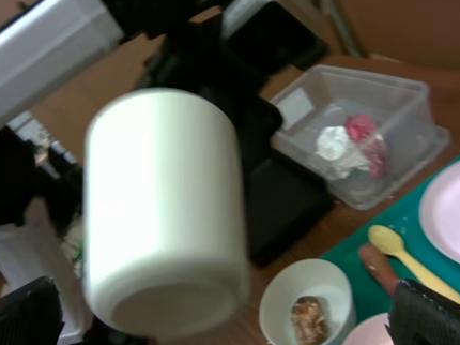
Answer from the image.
Input: In the camera view, which side of the yellow spoon at (385, 239), left or right, faces away from the gripper?
Output: Right.
Input: Would it be wrong to say the yellow spoon at (385, 239) is in the right half of the picture?
Output: No.
